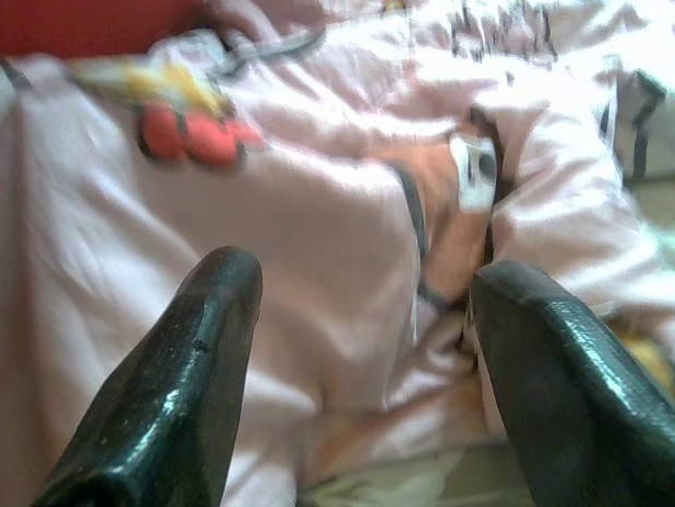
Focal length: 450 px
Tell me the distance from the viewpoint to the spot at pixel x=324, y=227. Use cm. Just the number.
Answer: 20.6
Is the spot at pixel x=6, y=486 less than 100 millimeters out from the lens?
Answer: No
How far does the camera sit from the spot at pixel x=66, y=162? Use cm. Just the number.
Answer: 16.0
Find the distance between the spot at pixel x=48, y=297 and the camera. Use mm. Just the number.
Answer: 146
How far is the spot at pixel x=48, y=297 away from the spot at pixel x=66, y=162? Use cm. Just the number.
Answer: 5.0
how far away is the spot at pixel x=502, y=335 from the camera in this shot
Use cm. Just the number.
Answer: 8.7
